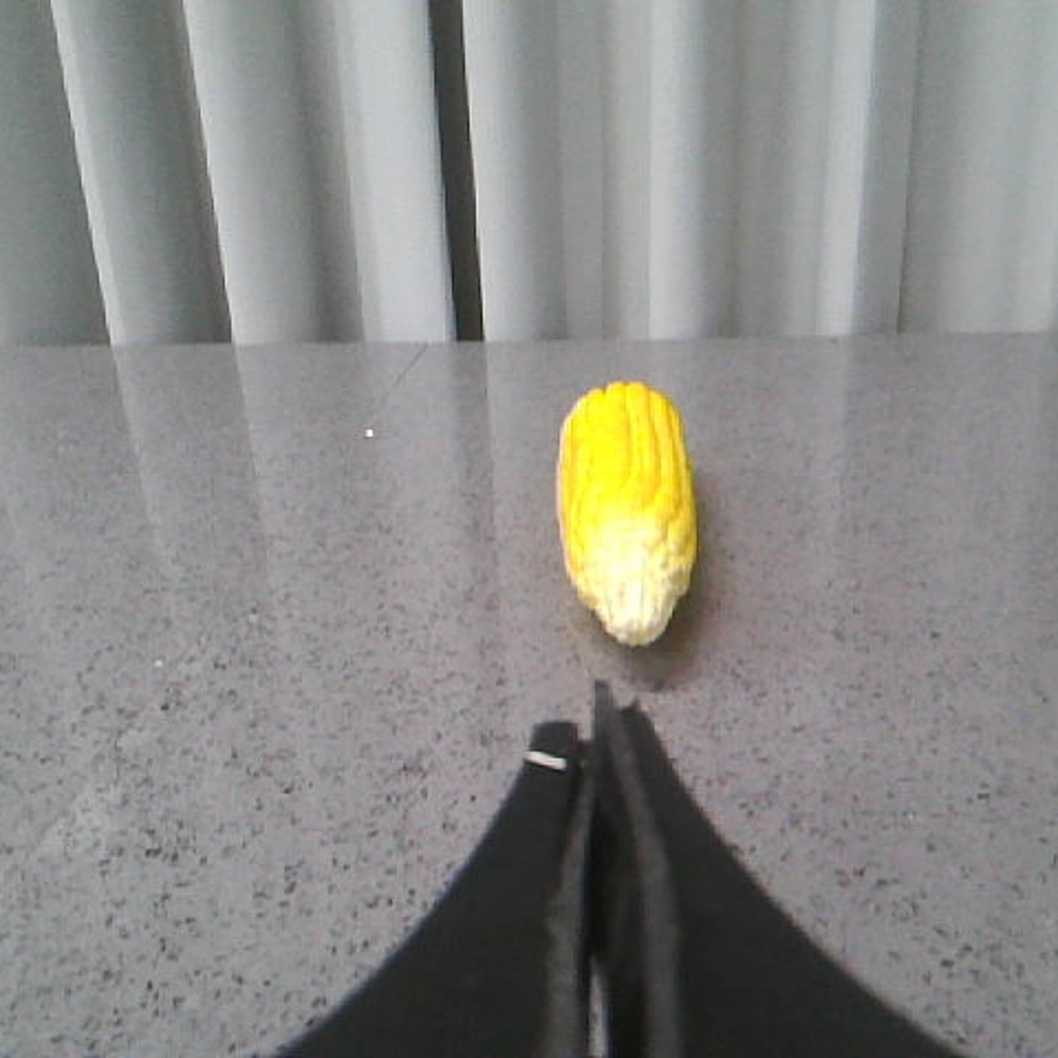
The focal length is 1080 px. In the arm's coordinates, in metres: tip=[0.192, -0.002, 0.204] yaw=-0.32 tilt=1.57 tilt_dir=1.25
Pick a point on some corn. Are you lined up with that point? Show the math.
Corn: at (627, 508)
Going straight down, the gripper lands: below the picture
Gap right in the picture: about 0.008 m
Gap up in the picture: about 0.221 m
Picture right, in the arm's axes = (cos(yaw), sin(yaw)) = (cos(-0.32), sin(-0.32)) = (0.949, -0.315)
Picture up, in the arm's axes = (-sin(yaw), cos(yaw)) = (0.315, 0.949)
Move = gap right * picture right + gap up * picture up = 0.008 * (0.949, -0.315) + 0.221 * (0.315, 0.949) = (0.077, 0.207) m
New position = tip + move = (0.192, -0.002) + (0.077, 0.207) = (0.269, 0.205) m
Distance to move = sqrt(0.077^2 + 0.207^2) = 0.221 m
Lined up (within 0.02 m)? 0.221 >= 0.02, so no
